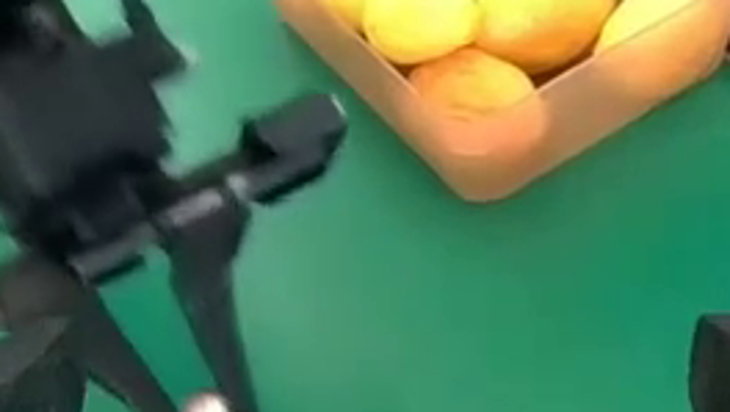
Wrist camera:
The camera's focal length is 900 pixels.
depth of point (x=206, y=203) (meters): 0.298
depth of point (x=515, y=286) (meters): 0.429
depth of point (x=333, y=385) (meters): 0.410
